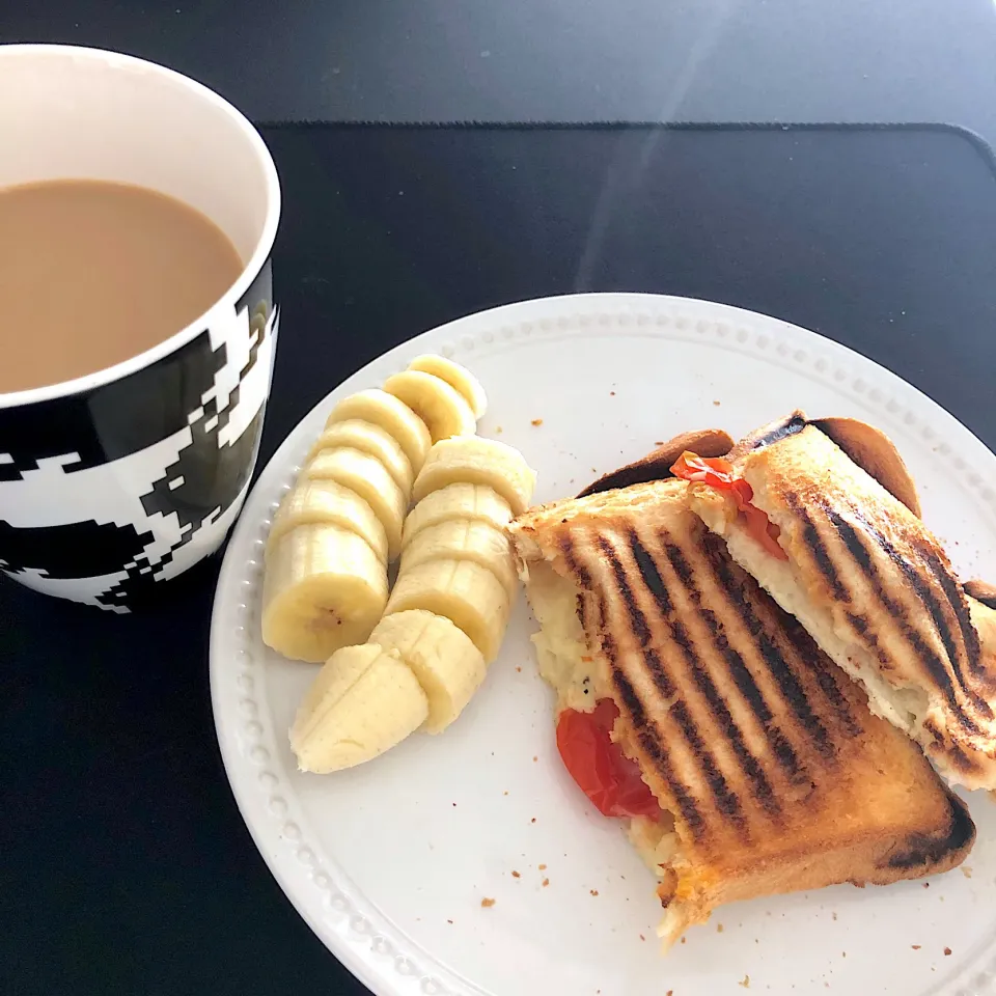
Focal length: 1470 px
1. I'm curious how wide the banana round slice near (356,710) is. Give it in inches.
1.3
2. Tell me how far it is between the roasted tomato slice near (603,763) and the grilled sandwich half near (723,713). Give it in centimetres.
3.1
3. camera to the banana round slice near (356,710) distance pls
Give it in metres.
0.327
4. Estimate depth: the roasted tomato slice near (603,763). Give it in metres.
0.345
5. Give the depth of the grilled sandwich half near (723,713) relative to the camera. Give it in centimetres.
34.6
